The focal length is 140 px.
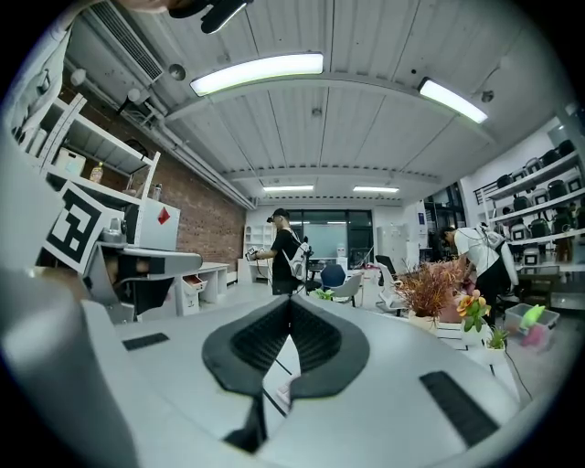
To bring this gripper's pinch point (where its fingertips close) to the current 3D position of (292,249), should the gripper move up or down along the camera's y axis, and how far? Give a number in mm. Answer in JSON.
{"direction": "down", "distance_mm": 164}

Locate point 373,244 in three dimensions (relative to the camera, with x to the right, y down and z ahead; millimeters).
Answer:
(2717, 544, 4256)

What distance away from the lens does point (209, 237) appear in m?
2.86

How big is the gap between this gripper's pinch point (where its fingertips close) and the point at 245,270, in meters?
4.26

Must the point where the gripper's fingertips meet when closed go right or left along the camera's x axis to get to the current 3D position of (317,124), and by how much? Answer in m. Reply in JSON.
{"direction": "right", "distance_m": 0.376}

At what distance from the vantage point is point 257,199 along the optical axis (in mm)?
4667

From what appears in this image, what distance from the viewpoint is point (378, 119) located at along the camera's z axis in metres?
1.47

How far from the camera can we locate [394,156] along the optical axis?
218.0cm

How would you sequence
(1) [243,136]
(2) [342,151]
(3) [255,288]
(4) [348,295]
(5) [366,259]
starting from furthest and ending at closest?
(5) [366,259], (3) [255,288], (2) [342,151], (1) [243,136], (4) [348,295]

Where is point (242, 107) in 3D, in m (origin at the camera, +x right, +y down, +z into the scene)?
(-0.669, -1.619, 1.435)

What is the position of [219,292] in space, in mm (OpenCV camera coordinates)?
(-1454, 1289, 2423)

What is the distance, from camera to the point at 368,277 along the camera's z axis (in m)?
3.71

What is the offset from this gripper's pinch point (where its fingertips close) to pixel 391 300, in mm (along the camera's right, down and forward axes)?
(1166, 791, 1202)

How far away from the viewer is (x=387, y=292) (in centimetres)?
154.3

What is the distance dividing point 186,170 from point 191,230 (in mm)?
1149

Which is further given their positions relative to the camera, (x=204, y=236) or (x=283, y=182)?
(x=283, y=182)

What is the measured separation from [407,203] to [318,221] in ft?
10.64

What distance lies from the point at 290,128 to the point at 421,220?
201.67 inches

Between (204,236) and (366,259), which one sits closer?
(204,236)

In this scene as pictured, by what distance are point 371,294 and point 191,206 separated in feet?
13.77

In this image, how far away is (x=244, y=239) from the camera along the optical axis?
4428mm

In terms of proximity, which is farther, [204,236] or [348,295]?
[204,236]

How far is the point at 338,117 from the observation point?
5.192 feet

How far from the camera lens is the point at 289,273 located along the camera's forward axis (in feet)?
4.62

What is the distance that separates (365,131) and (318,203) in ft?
9.57

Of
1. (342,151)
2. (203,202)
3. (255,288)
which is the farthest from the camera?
(255,288)

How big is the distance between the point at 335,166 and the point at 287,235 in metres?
2.18
